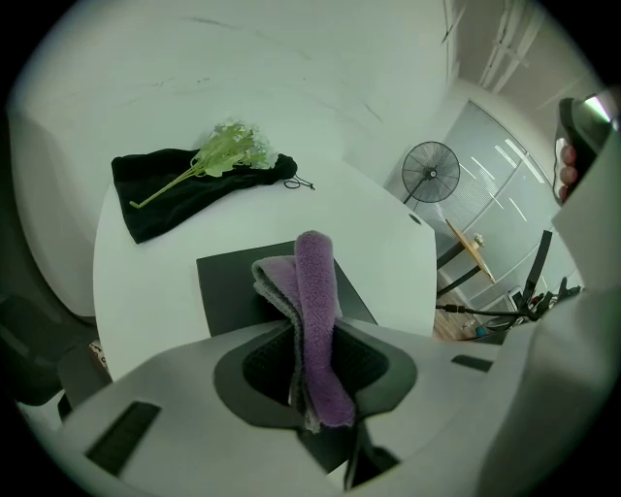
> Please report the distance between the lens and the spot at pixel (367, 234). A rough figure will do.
286 millimeters.
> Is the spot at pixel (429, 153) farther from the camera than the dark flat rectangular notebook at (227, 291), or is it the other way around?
The spot at pixel (429, 153).
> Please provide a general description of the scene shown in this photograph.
The wide-angle view shows a white table bearing a dark flat rectangular item and a black drawstring pouch with an artificial-looking flower sprig on top of it. A purple and grey cloth is positioned at the gripper in the foreground. A black fan stands in the background near glass panels, and part of a person's hand is visible at the right edge.
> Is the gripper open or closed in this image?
The gripper appears to be closed around an item between its jaws.
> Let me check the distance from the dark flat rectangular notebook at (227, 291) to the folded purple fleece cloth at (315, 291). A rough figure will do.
80 millimeters.
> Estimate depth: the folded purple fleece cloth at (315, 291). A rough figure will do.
94 millimeters.
